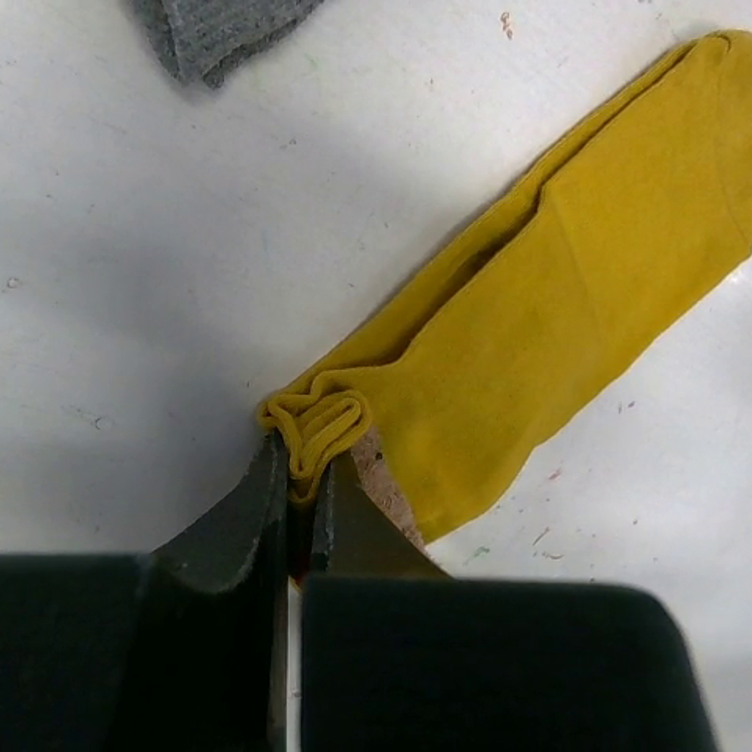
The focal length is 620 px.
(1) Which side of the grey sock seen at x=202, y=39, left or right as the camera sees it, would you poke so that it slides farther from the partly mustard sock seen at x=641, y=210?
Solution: right
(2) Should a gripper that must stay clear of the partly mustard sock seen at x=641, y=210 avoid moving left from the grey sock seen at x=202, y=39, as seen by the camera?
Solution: no
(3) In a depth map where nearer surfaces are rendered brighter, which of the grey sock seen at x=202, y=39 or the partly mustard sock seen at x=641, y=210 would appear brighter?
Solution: the grey sock
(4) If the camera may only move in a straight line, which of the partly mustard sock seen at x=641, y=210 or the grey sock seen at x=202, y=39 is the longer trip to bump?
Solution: the partly mustard sock
